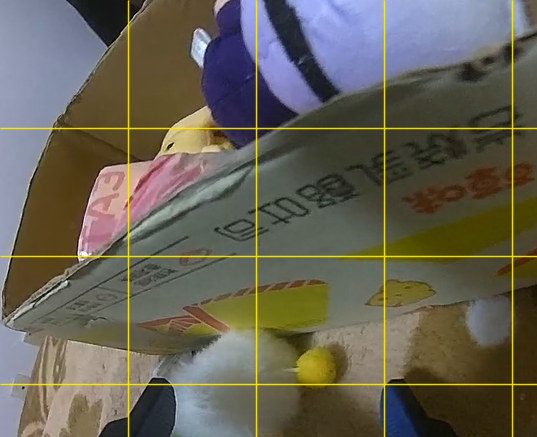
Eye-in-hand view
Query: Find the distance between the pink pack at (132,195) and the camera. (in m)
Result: Its depth is about 0.117 metres.
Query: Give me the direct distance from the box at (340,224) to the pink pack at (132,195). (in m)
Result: About 0.075 metres, straight-line.
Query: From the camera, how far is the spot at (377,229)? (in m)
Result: Its depth is about 0.073 metres.
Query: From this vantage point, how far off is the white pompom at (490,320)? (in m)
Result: I'd estimate 0.114 metres.
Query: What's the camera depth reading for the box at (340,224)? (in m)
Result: Roughly 0.070 metres from the viewpoint.
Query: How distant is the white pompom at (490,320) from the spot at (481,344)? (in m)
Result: Just about 0.010 metres.
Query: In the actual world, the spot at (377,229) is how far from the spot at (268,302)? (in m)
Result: My estimate is 0.053 metres.
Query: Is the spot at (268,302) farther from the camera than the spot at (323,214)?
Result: yes
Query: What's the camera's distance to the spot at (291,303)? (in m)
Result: Depth: 0.116 metres.
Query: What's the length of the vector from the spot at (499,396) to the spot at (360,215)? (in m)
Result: Somewhere around 0.091 metres.
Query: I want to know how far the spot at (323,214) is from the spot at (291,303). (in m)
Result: 0.056 metres
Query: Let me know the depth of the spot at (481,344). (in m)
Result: It's roughly 0.112 metres from the lens.
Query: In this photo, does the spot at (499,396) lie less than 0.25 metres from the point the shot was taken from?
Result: yes
